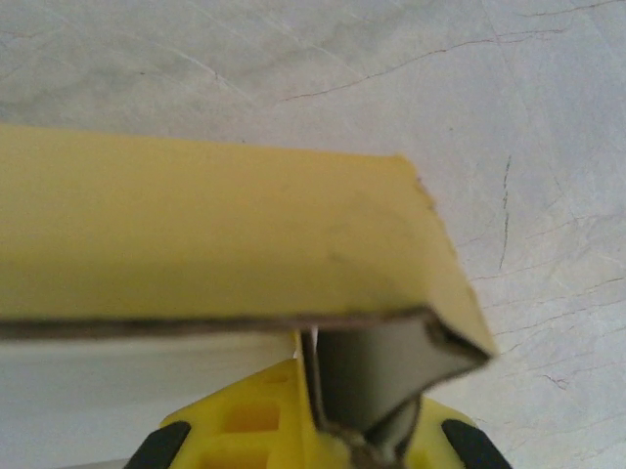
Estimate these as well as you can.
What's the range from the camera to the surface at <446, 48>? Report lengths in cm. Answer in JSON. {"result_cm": 13.4}
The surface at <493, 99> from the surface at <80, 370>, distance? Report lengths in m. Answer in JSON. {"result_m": 0.172}
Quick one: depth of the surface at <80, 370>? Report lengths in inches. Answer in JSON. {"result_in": 4.8}
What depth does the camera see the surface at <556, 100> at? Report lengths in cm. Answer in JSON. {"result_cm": 15.1}
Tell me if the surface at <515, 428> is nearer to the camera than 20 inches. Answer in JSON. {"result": true}
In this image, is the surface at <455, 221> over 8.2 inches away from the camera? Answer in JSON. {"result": false}
